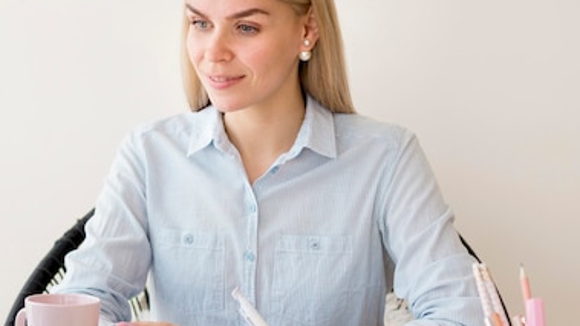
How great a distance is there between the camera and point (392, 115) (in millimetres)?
2126

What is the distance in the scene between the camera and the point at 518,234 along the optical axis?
2117mm

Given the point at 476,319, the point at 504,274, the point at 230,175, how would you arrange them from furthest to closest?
1. the point at 504,274
2. the point at 230,175
3. the point at 476,319

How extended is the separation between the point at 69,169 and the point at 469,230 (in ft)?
2.66

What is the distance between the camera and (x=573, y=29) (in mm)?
2076

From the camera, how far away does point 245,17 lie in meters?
1.72

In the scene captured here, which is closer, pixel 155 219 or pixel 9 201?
pixel 155 219

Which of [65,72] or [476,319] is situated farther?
[65,72]

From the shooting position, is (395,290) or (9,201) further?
(9,201)

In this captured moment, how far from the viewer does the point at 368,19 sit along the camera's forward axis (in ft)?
6.97

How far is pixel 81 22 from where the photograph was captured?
225 cm

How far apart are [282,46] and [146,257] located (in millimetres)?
399

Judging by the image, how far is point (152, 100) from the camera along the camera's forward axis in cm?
223

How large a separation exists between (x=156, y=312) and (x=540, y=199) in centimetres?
76

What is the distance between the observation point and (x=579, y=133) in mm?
2092

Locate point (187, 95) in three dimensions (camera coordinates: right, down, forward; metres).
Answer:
(-0.18, -0.11, 1.91)

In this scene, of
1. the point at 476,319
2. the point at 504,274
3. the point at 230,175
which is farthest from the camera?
the point at 504,274

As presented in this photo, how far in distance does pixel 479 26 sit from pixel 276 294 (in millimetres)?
674

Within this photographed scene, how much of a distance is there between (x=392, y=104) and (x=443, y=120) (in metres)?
0.10

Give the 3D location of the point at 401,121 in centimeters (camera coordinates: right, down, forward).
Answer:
(21, -8, 212)

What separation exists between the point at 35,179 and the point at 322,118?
2.40 ft

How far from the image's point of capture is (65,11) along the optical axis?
7.42 ft

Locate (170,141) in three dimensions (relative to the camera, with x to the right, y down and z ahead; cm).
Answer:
(-20, -4, 186)
